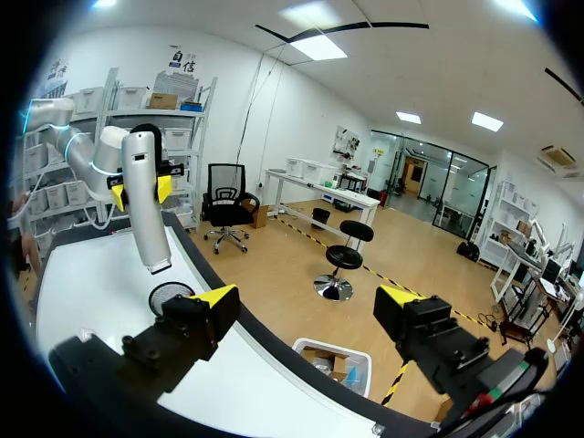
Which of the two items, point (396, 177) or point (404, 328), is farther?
point (396, 177)

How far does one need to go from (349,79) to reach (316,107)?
90.2cm

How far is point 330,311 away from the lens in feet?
4.64

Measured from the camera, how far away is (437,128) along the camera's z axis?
3759 millimetres

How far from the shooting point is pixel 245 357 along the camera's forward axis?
263 millimetres

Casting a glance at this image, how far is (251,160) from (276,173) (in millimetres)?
583

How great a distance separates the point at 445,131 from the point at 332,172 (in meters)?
4.14

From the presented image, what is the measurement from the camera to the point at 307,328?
1.21 m

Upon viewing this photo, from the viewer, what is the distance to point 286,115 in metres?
2.98

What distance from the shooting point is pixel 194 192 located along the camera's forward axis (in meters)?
1.90

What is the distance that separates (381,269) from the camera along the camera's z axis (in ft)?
7.10

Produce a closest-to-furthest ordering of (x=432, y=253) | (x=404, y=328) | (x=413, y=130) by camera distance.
1. (x=404, y=328)
2. (x=432, y=253)
3. (x=413, y=130)

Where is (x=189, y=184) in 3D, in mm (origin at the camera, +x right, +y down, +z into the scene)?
(-1249, -378, 1817)

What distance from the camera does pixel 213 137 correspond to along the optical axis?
7.206ft

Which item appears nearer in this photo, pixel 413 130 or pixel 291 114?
pixel 291 114

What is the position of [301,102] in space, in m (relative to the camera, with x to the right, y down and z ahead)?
(-0.035, -2.176, 3.120)

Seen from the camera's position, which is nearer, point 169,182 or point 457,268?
point 169,182

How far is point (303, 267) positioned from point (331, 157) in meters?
3.22

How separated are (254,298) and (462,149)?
6.38 m

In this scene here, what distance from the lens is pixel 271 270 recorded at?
1.79 meters

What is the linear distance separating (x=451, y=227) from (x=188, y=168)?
6.54 m

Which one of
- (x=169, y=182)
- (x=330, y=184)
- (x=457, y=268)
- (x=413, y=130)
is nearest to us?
(x=169, y=182)

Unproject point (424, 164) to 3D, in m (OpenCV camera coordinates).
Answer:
(3.711, -1.670, 4.873)
